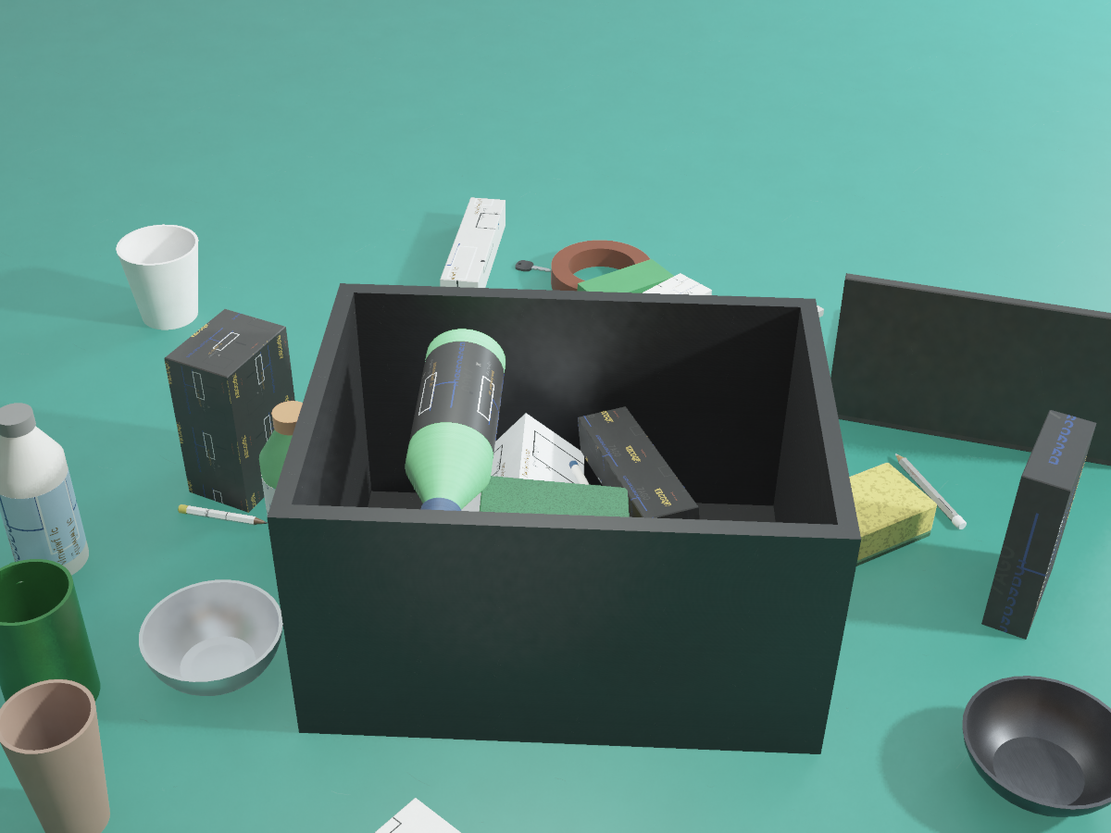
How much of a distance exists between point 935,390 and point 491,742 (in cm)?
55.9

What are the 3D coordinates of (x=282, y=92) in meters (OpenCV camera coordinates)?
(-0.388, -0.462, 2.023)

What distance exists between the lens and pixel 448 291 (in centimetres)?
119.2

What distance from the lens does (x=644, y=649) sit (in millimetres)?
1022

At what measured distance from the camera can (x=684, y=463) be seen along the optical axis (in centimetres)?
128.4

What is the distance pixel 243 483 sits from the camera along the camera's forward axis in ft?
4.189

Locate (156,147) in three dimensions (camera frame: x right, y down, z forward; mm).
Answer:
(-529, -356, 1881)

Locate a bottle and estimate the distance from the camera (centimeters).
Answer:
[37,493], 116.7 centimeters

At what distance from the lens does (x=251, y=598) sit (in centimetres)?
116.3

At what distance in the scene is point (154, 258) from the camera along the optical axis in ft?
5.090

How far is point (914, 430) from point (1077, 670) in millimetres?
321

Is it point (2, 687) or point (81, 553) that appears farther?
point (81, 553)

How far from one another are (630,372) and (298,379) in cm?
40.8

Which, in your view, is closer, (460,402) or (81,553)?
(460,402)

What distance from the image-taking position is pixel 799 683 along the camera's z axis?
40.81 inches

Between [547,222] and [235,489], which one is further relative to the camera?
[547,222]

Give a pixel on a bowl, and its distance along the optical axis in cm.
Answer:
(211, 637), 116.7 cm

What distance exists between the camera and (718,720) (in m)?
1.065

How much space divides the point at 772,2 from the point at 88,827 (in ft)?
5.805
